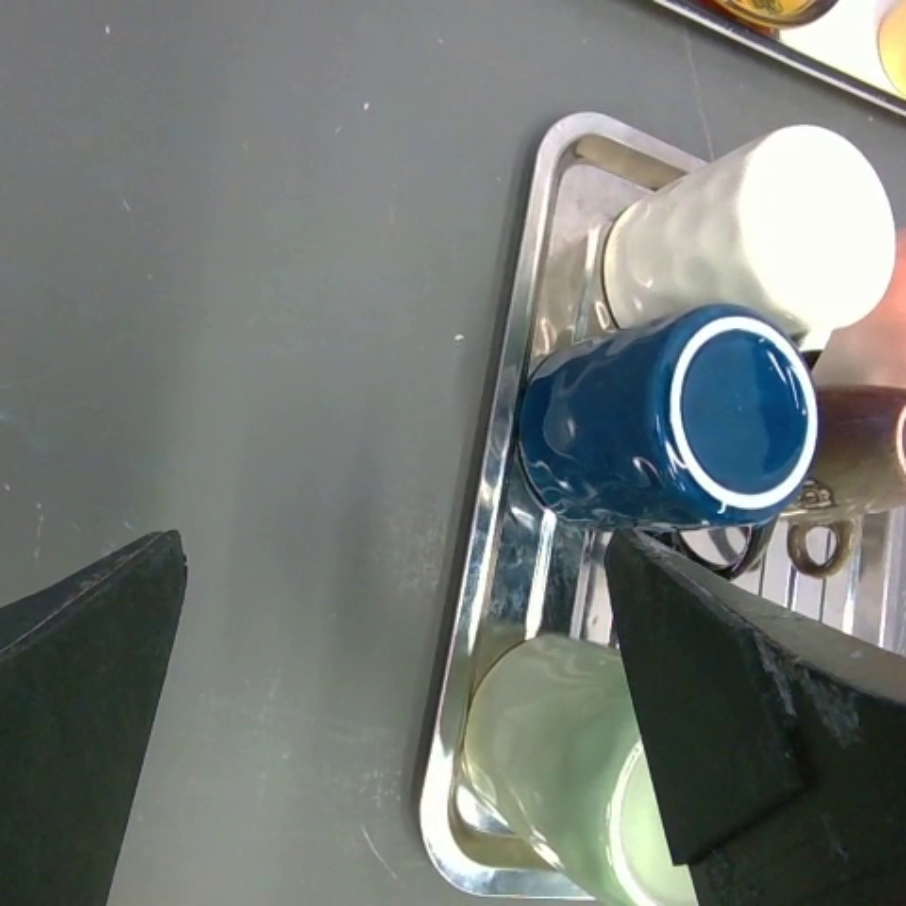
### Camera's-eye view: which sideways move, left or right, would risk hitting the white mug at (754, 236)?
right

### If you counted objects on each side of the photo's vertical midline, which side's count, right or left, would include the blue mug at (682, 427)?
right

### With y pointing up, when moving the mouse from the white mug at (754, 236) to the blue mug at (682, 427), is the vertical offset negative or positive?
negative

